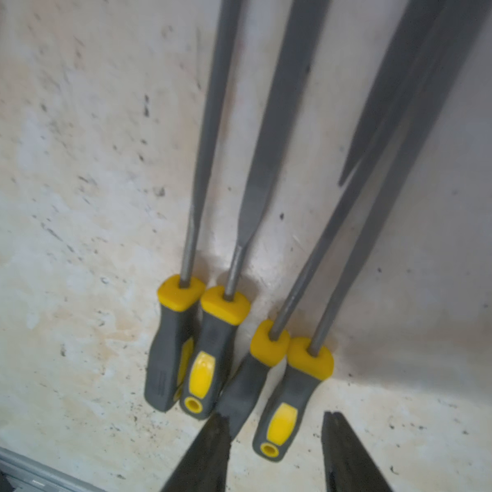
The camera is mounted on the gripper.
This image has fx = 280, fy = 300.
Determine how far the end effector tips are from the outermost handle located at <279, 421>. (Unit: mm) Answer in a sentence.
The outermost handle located at <279, 421> sits 11 millimetres from the gripper's fingertips.
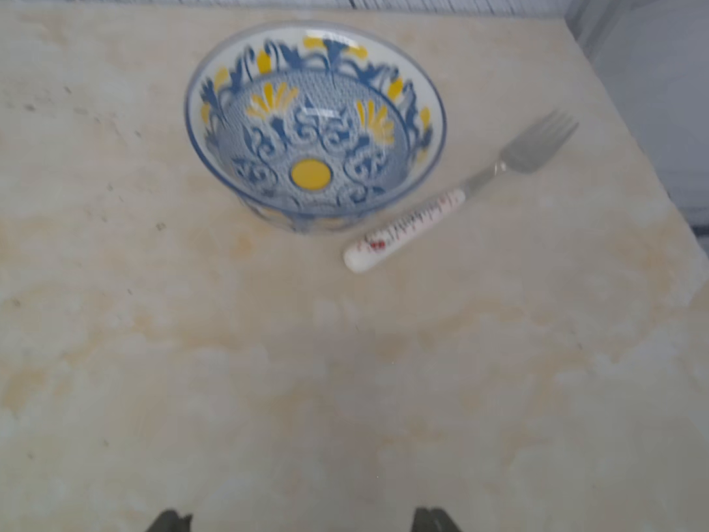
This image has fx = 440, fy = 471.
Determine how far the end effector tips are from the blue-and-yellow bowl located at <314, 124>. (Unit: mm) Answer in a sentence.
The blue-and-yellow bowl located at <314, 124> sits 184 millimetres from the gripper's fingertips.
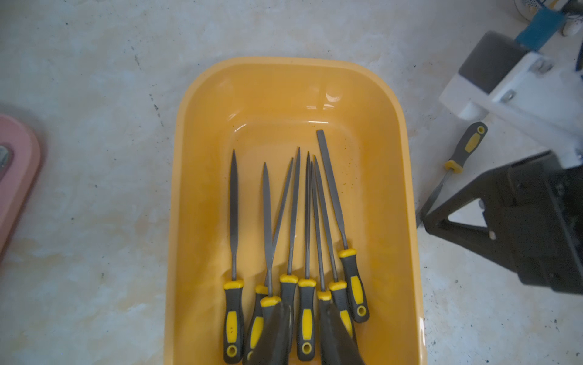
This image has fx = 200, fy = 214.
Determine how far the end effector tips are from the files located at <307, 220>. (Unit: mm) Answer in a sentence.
The files located at <307, 220> sit 101 millimetres from the gripper's fingertips.
